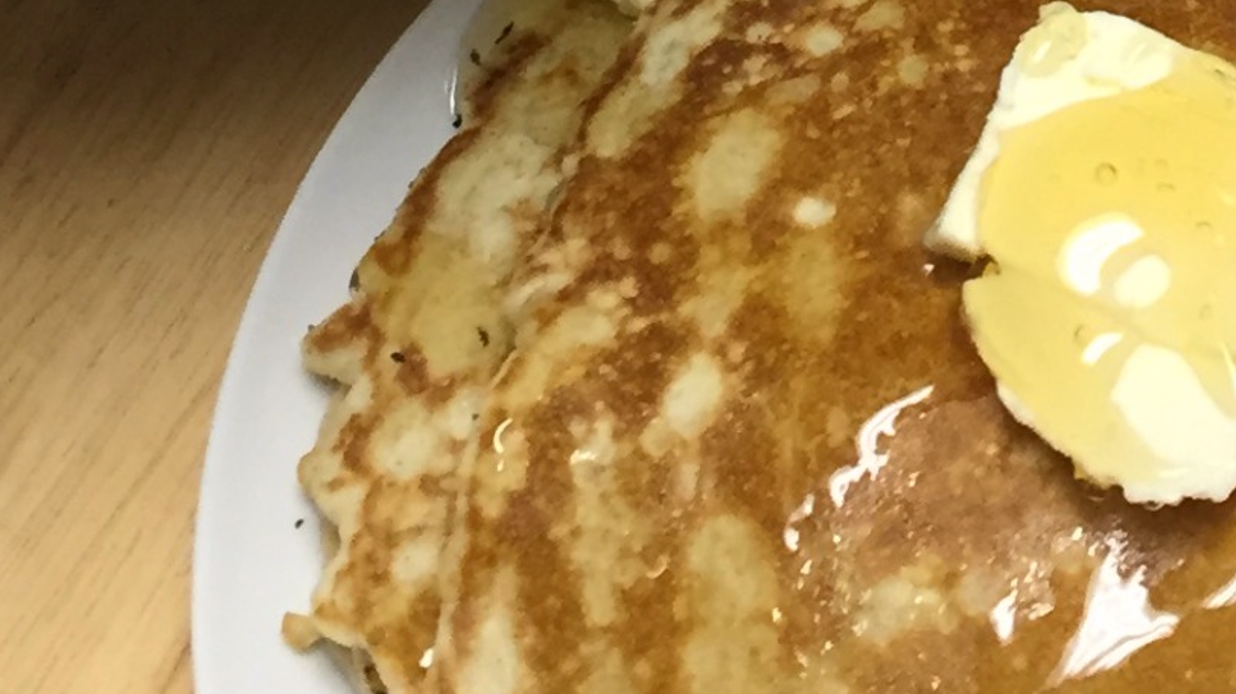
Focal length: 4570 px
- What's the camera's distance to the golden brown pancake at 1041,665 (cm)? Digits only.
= 49.2
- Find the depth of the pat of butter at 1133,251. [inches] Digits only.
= 19.7
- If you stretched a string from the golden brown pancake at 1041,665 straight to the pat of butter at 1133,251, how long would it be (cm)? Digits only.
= 4.6
